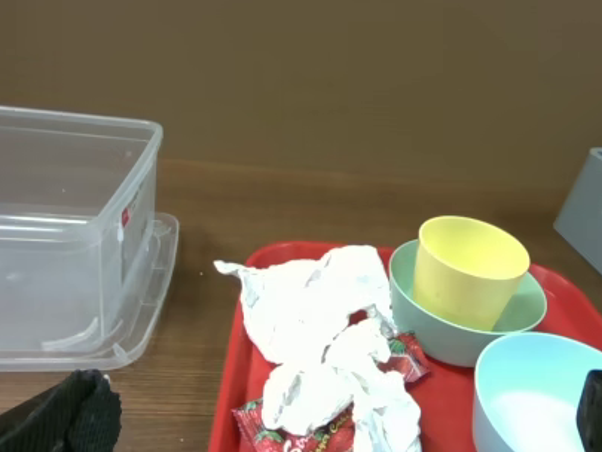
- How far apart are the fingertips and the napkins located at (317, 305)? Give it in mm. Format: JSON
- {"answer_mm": 274}
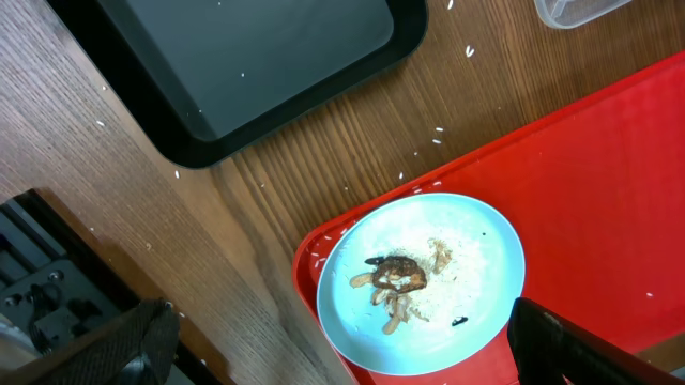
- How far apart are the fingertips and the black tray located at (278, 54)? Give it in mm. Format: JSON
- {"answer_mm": 201}
